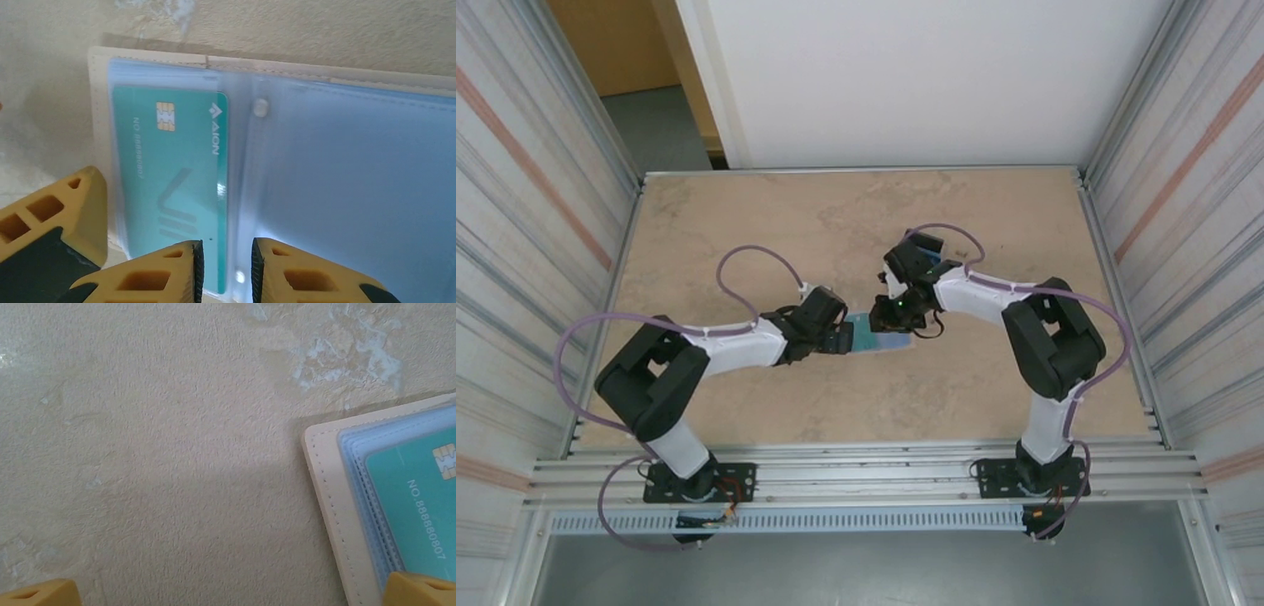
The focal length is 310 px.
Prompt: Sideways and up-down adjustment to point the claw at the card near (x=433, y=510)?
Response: Right 0.07m and up 0.02m.

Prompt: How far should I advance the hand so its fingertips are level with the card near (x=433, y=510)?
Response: 0.02m.

